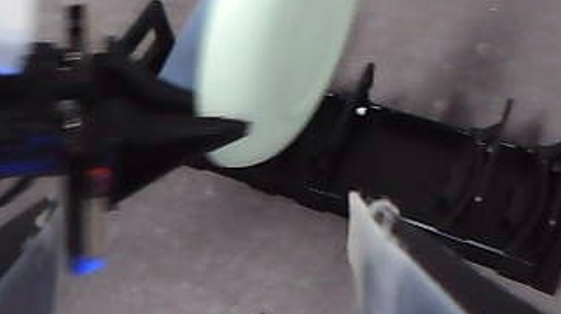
| hand lateral shift for the green plate at column 285, row 7 | Right by 3.7 cm. |
| end effector advance needed to reach the green plate at column 285, row 7 | 31.9 cm. |
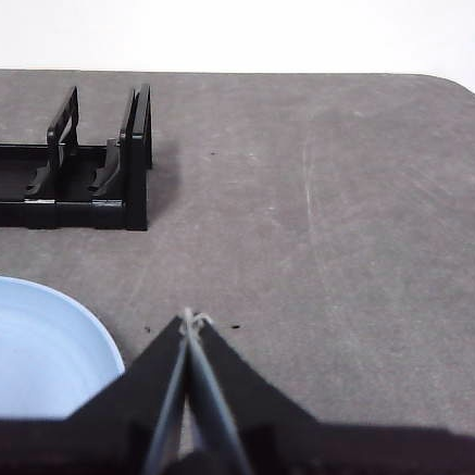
| hand lateral shift for the rack at column 0, row 169 | Left by 17.1 cm. |
| end effector advance needed to reach the rack at column 0, row 169 | 32.4 cm. |
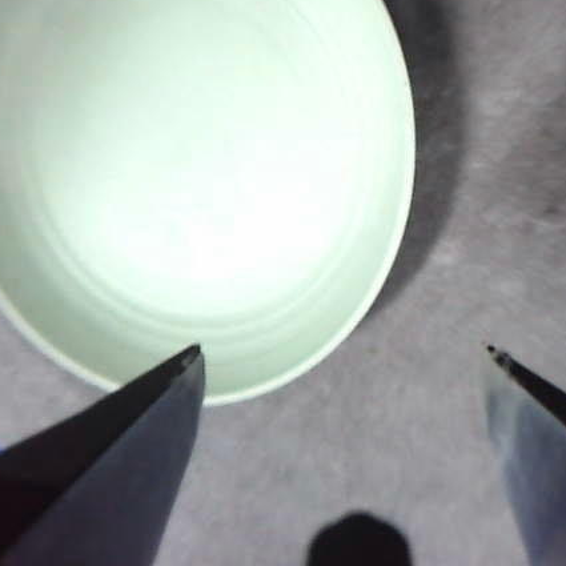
| hand lateral shift for the pale green plate at column 169, row 153 | Left by 7.4 cm. |
| end effector advance needed to reach the pale green plate at column 169, row 153 | 13.6 cm. |
